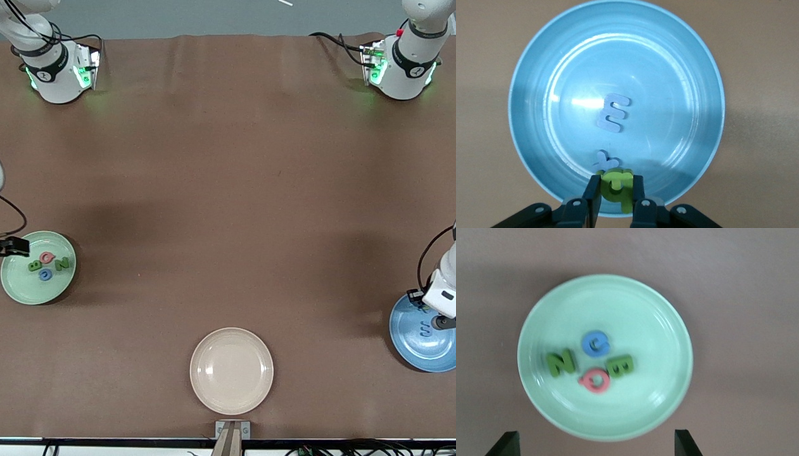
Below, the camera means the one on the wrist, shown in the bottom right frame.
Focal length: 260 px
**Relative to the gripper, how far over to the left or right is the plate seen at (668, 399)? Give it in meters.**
Right by 0.076 m

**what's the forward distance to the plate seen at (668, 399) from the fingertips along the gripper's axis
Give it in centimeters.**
14.7 cm

